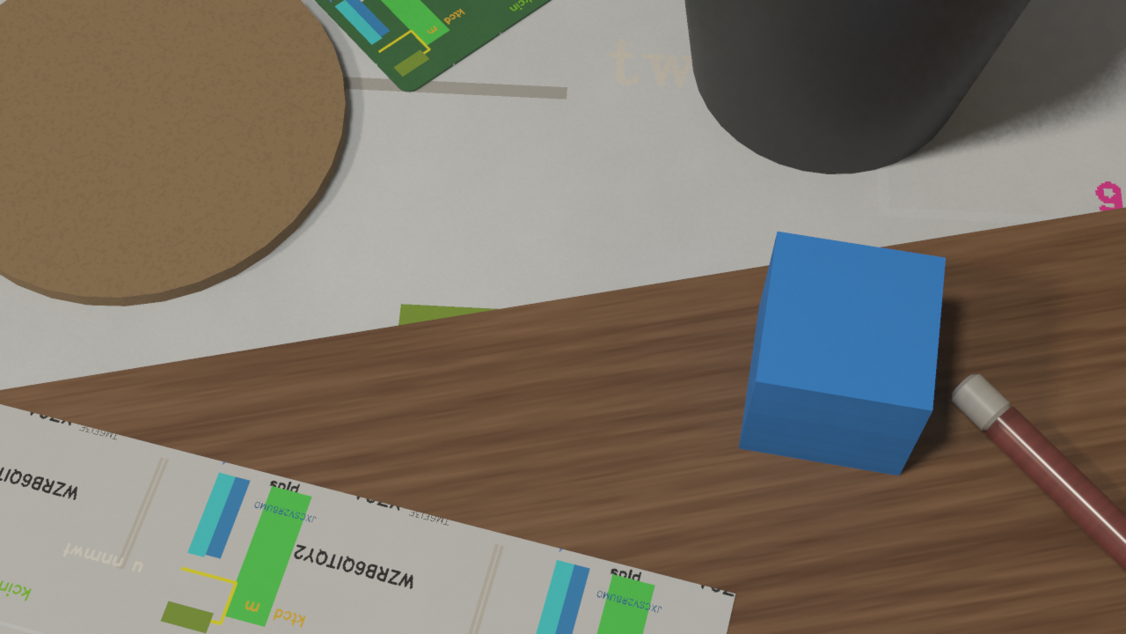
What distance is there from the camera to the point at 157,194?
0.346 metres

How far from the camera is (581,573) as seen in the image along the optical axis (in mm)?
310

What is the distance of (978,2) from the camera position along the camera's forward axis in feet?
0.941

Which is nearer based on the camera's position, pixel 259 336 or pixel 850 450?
pixel 850 450

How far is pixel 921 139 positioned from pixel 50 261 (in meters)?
0.191

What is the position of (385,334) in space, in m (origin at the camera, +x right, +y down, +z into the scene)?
(-0.038, 0.004, 0.334)

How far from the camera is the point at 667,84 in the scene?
364 millimetres

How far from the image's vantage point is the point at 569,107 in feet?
1.184

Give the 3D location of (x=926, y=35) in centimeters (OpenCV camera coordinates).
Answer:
(6.8, -5.2, 29.4)

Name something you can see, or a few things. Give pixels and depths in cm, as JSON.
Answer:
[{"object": "cube", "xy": [844, 353], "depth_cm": 29.5}]

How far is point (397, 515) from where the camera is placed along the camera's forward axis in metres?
0.315

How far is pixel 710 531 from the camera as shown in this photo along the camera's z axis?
314 mm

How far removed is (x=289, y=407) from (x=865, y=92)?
0.438 ft

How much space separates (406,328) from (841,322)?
0.093m

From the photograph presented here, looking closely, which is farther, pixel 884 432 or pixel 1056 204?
pixel 1056 204

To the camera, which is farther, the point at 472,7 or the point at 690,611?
the point at 472,7

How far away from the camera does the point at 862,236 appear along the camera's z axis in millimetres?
345

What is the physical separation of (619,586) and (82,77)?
0.170 meters
